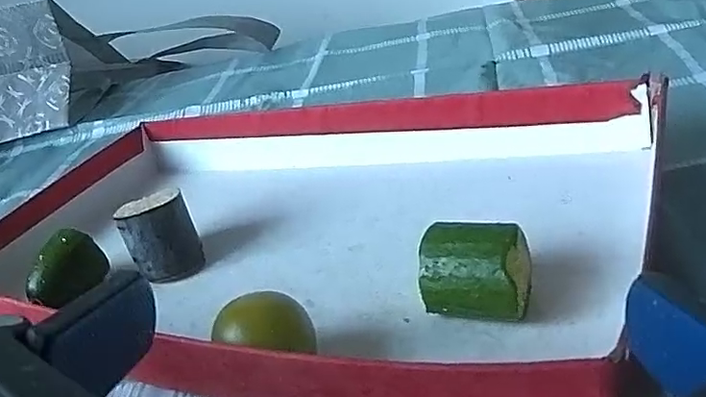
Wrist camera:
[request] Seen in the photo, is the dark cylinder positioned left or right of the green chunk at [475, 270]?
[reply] left
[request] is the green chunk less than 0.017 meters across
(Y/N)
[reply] N
